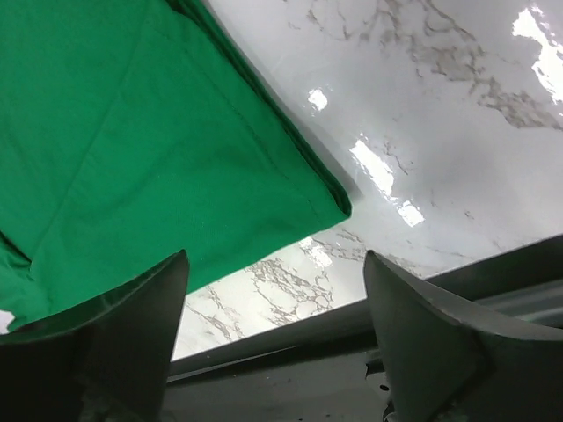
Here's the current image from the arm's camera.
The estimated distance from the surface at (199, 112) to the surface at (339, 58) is 3.2 inches.
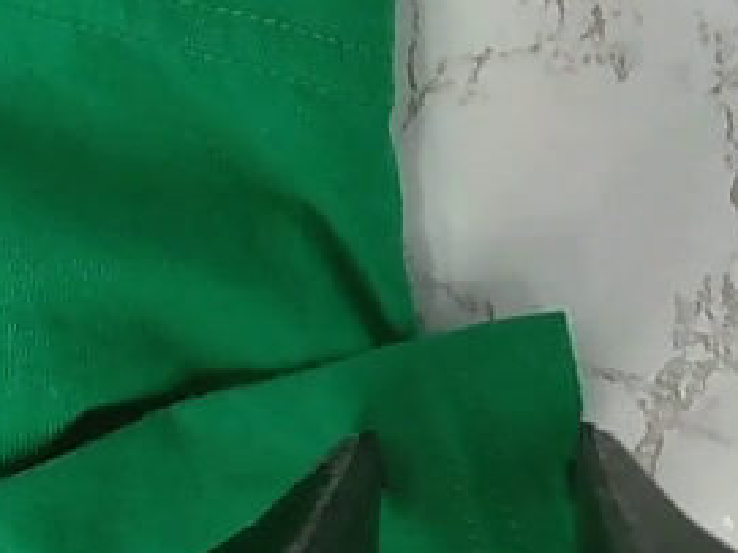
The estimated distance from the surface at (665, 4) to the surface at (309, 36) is 1.9 inches.
